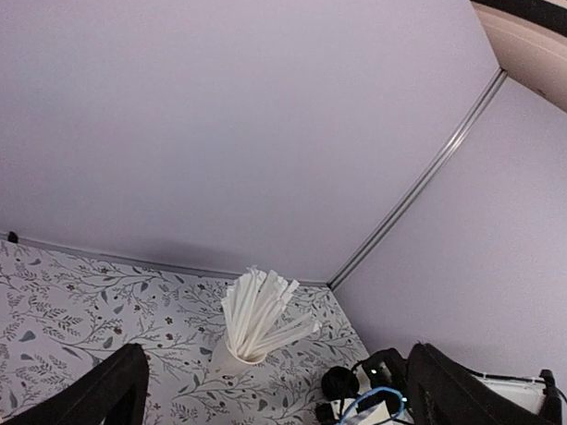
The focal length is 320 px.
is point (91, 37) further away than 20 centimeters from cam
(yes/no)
yes

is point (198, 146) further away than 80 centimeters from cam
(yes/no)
no

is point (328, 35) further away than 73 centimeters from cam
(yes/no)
no

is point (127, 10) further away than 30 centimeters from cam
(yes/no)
yes

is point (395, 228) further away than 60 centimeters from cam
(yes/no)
yes

